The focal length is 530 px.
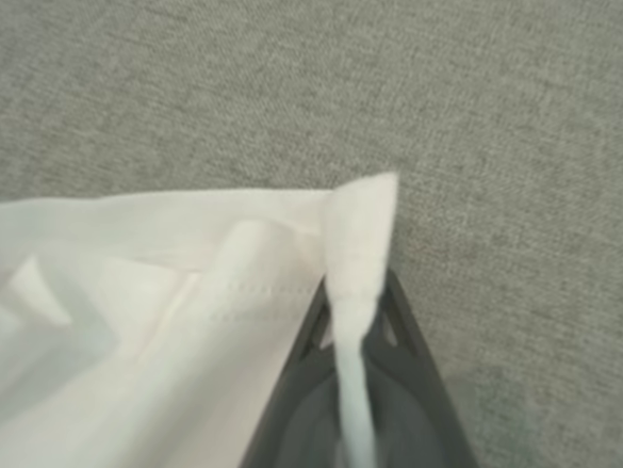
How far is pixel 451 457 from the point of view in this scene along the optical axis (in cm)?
6.1

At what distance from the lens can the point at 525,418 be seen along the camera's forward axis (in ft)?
0.30

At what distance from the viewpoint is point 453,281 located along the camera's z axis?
99 millimetres

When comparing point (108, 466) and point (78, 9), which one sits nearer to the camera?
point (108, 466)

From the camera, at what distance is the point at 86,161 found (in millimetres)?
109

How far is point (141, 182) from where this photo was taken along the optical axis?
10.7 cm

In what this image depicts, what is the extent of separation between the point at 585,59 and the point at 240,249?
3.56 inches

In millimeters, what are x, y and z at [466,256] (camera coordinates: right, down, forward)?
(30, 4, 101)

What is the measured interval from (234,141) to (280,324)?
4.0 cm

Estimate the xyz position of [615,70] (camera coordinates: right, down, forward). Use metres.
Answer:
(0.070, -0.038, 0.118)

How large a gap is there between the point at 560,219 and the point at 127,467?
0.09 metres

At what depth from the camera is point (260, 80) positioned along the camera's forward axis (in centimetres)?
11.6

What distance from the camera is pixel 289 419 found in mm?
68

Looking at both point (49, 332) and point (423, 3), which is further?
point (423, 3)

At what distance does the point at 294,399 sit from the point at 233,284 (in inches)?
1.21

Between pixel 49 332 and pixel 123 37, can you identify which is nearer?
pixel 49 332

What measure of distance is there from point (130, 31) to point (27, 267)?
2.25 inches

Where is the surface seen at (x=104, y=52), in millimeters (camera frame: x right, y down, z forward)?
(-46, -40, 119)

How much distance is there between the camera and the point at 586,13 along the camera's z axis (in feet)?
0.41

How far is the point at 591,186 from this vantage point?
0.349ft
